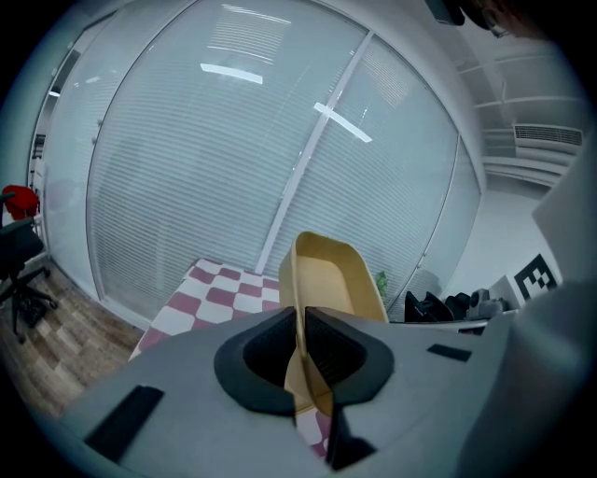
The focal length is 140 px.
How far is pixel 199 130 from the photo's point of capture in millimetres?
386

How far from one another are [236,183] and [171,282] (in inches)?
22.66

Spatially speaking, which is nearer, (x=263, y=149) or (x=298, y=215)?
(x=263, y=149)

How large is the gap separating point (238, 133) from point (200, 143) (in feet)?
0.495

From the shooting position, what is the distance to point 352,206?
63.7 cm

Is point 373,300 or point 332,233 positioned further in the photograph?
point 332,233

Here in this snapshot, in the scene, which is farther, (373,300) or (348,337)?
(373,300)

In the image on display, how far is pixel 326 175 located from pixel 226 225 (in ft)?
1.524

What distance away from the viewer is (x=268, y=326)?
0.074 m

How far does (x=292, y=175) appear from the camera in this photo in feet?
1.690

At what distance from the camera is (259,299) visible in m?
0.452

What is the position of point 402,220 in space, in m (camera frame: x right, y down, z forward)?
(0.628, -0.102, 0.738)

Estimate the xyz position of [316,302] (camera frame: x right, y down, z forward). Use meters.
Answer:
(0.020, 0.072, 0.146)

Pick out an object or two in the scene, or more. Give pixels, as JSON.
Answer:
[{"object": "glass wall", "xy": [280, 140]}, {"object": "thin wall", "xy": [299, 280]}]

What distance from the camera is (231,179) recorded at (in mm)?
482

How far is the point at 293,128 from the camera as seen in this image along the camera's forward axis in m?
0.471

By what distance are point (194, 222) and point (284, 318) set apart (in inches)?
23.12

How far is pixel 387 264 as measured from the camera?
815 mm
